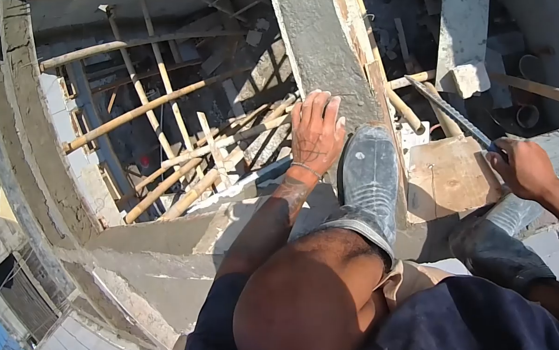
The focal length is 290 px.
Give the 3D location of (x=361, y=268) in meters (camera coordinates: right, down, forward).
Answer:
(0.076, 0.092, 0.261)

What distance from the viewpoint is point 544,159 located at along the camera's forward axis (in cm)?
26.5

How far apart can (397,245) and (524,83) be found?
4.340 ft

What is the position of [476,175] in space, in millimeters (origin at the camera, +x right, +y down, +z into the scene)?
(464, 13, 570)

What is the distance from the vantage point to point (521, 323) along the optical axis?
16.1 centimetres

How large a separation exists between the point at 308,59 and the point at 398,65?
265.9 cm

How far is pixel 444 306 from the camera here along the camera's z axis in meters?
0.238

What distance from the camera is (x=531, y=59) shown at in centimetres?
144.4

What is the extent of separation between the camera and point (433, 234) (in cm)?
54.6

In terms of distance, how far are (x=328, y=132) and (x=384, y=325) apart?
315 mm

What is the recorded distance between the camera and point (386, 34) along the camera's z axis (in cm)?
256.2

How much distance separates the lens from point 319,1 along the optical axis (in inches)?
16.23

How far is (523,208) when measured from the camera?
15.64 inches

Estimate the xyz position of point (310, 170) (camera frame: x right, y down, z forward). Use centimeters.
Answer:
(5.1, -0.7, 46.8)

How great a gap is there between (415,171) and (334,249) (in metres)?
0.562

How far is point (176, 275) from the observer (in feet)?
3.120
